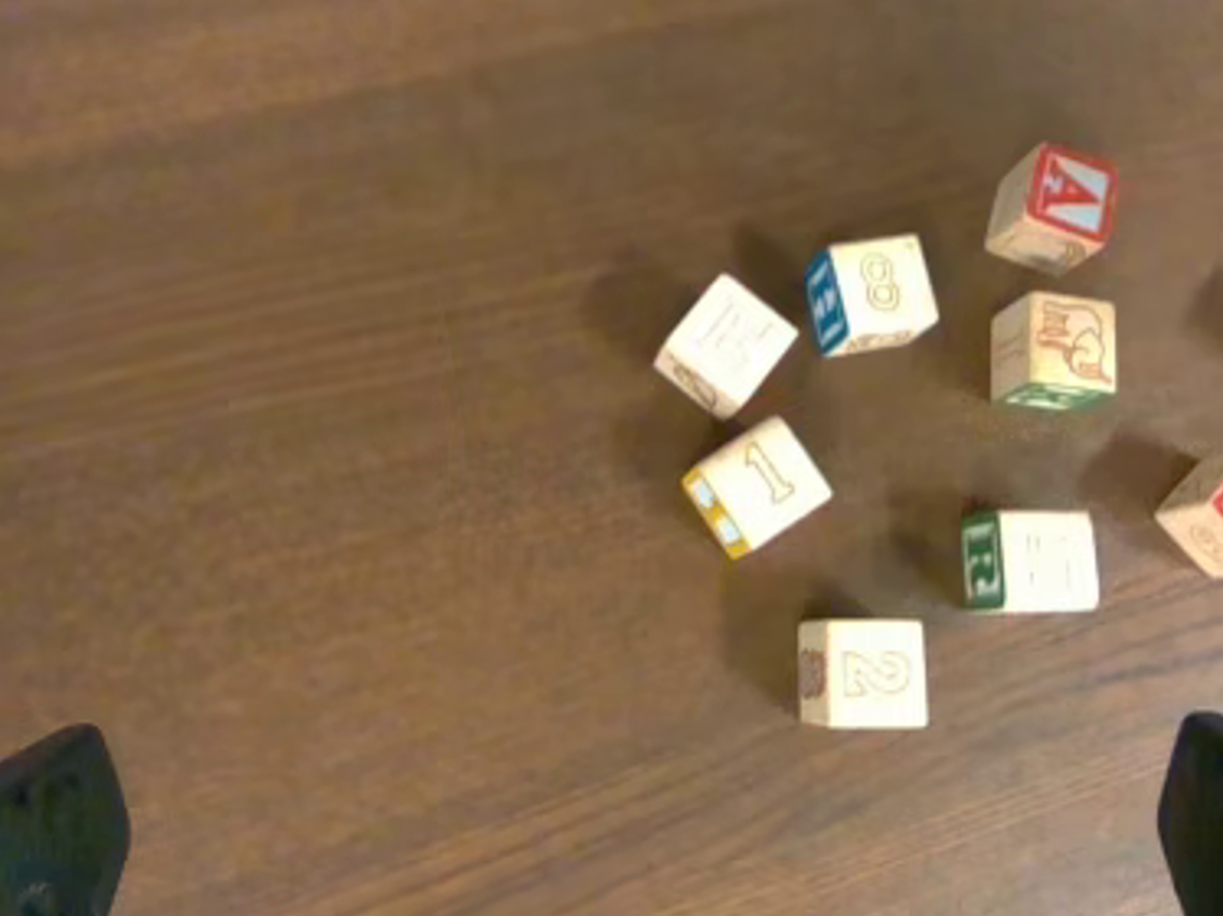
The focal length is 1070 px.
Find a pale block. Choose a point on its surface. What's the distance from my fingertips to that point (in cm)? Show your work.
Where the fingertips would meet: pixel (639, 780), depth ≈ 9.5 cm
Pale block: pixel (861, 652), depth ≈ 30.9 cm
Ahead = object depth − fingertip depth = 30.9 − 9.5 = 21.4 cm
Right of the fingertips ≈ 6.2 cm
Down from the fingertips ≈ 3.8 cm
Total distance = √(ahead² + right² + down²) = √(21.4² + 6.2² + 3.8²) = 22.6 cm
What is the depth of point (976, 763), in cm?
33.6
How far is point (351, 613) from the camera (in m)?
0.321
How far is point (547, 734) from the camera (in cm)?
32.1
